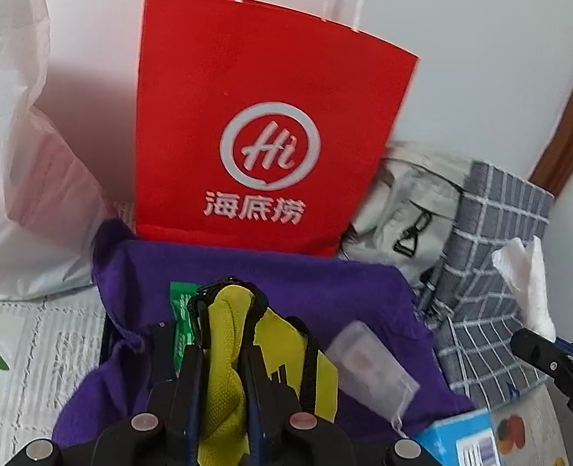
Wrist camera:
Report the depth value at the spot at pixel (22, 273). Approximately 22.4cm.
What's the range from the camera to the spot at pixel (12, 72)? Approximately 13.3cm.
What distance is there between the spot at pixel (12, 72) and the spot at pixel (22, 273)? 17.4cm or so.
Is distance camera to the spot at pixel (59, 432) smaller than 10cm? Reply YES or NO. NO.
Let me check the distance from the spot at pixel (380, 283) to the spot at pixel (359, 370). My estimate is 12.0cm.
Estimate depth: the spot at pixel (359, 370). It's about 31.9cm away.
